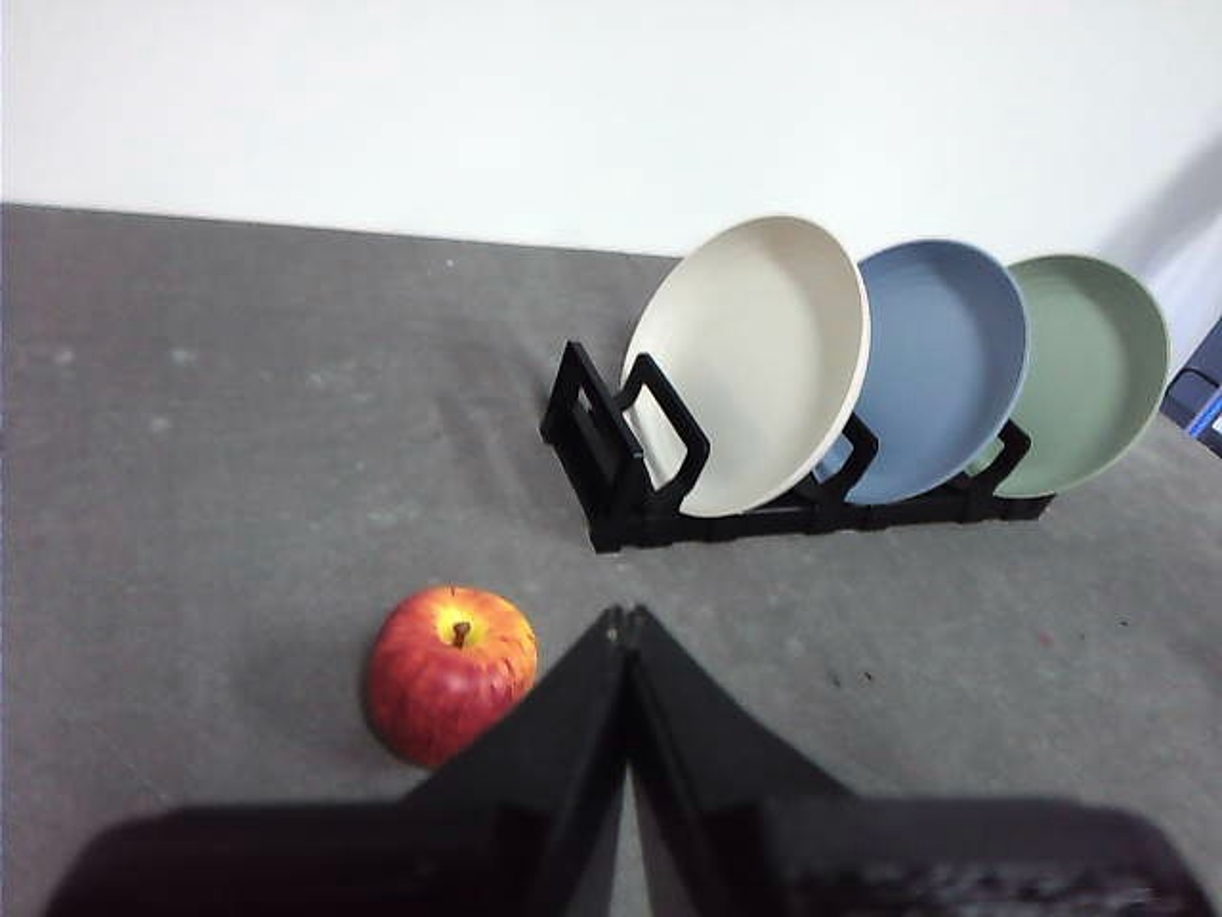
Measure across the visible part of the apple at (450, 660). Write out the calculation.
True span: about 7.6 cm
Opposite edges: (379, 732), (509, 602)
Span in pixels = sqrt((509 - 379)^2 + (732 - 602)^2) = 184 px
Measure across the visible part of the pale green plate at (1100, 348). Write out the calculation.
True span: about 17.8 cm
Opposite edges: (1079, 482), (1093, 259)
Span in pixels = sqrt((1093 - 1079)^2 + (482 - 259)^2) = 223 px
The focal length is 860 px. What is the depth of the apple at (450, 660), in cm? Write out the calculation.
Distance from the camera = focal length * true span / span in pixels = 860 * 7.6 / 184 = 35.5 cm
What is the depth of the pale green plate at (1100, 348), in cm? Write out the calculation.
Distance from the camera = focal length * true span / span in pixels = 860 * 17.8 / 223 = 68.6 cm
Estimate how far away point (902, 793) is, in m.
0.448
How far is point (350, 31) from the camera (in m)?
0.645
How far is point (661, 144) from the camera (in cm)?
80.9
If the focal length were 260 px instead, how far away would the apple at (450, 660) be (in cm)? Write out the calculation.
Distance from the camera = focal length * true span / span in pixels = 260 * 7.6 / 184 = 10.7 cm
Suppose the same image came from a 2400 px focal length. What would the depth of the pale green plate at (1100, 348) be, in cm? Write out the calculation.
Distance from the camera = focal length * true span / span in pixels = 2400 * 17.8 / 223 = 191.6 cm
